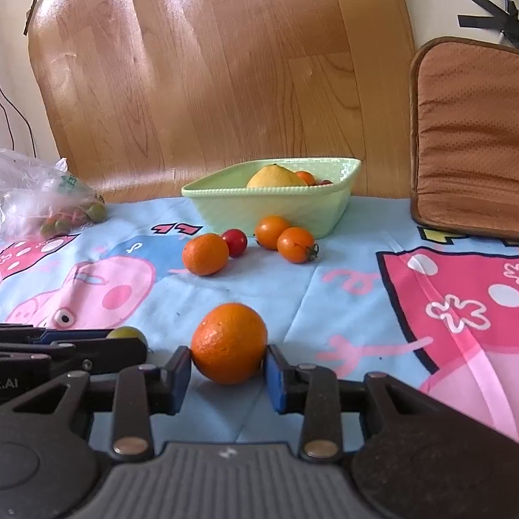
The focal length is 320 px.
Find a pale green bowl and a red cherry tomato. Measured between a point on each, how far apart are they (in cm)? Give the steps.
Pale green bowl: pixel (277, 208), depth ≈ 27.2 cm
Red cherry tomato: pixel (234, 242), depth ≈ 27.5 cm
Offset in the image plane ≈ 4.7 cm
Depth offset = 27.5 - 27.2 = 0.3 cm
Distance = √(offset in the image plane² + depth offset²) = √(4.7² + 0.3²) = 4.7 cm
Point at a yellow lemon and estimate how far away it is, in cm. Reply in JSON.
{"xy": [275, 177], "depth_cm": 28.9}
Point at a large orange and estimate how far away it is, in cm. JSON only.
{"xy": [229, 344], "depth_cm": 13.5}
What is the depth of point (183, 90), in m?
0.457
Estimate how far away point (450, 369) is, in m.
0.129
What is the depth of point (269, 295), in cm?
22.2
